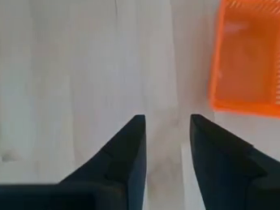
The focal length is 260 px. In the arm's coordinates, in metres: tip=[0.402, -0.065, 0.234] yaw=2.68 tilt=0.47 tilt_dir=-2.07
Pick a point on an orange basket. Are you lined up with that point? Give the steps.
Orange basket: pixel (261, 49)
Where the gripper would land: (143, 118)
Error right in the picture ≈ 0.161 m
Error up in the picture ≈ 0.094 m
Picture right, in the arm's axes = (cos(yaw), sin(yaw)) = (cos(2.68), sin(2.68)) = (-0.895, 0.445)
Picture up, in the arm's axes = (-sin(yaw), cos(yaw)) = (-0.445, -0.895)
Move = error right * picture right + error up * picture up = 0.161 * (-0.895, 0.445) + 0.094 * (-0.445, -0.895) = (-0.186, -0.012) m
New position = tip + move = (0.402, -0.065) + (-0.186, -0.012) = (0.216, -0.077) m
Length of the move = sqrt((-0.186)^2 + (-0.012)^2) = 0.186 m
Lined up (within 0.02 m)? 0.186 >= 0.02, so no
